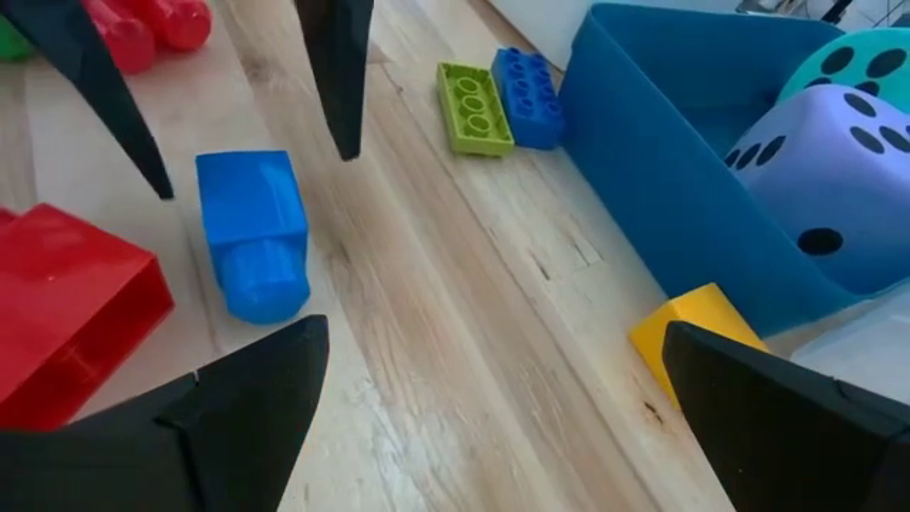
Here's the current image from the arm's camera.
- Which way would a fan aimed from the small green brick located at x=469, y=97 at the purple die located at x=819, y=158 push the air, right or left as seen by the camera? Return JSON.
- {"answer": "right"}
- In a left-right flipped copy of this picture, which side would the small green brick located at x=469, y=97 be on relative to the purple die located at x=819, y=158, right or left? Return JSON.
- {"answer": "right"}
